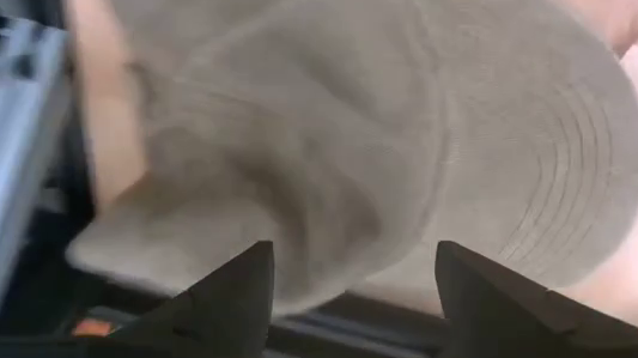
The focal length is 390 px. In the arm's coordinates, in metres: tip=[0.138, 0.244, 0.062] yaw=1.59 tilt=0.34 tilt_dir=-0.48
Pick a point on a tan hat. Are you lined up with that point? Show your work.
Tan hat: at (398, 143)
Going straight down, the gripper lands at: (374, 148)
Gap right in the picture: about 0.009 m
Gap up in the picture: about 0.002 m
Picture right, in the arm's axes = (cos(yaw), sin(yaw)) = (cos(1.59), sin(1.59)) = (-0.019, 1.000)
Picture up, in the arm's axes = (-sin(yaw), cos(yaw)) = (-1.000, -0.019)
Move = gap right * picture right + gap up * picture up = 0.009 * (-0.019, 1.000) + 0.002 * (-1.000, -0.019) = (-0.002, 0.009) m
Target = tip + move = (0.138, 0.244) + (-0.002, 0.009) = (0.136, 0.253) m
Distance to move = sqrt((-0.002)^2 + 0.009^2) = 0.009 m
Lined up (within 0.02 m)? 0.009 < 0.02, so yes
